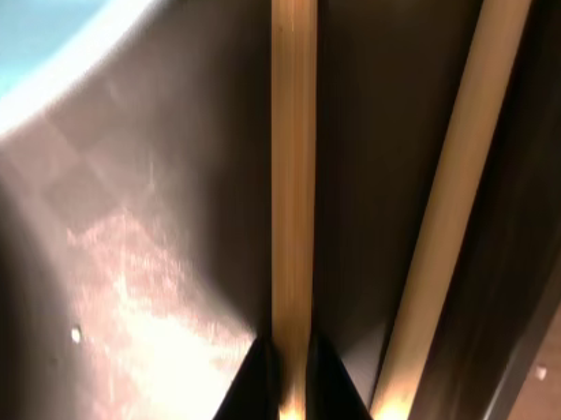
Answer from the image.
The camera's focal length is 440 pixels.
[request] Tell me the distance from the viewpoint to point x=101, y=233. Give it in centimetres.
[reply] 8.9 centimetres
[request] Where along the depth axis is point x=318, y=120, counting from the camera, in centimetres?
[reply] 8.1 centimetres
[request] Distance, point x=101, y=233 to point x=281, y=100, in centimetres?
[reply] 4.5 centimetres
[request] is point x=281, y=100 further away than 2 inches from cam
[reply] yes
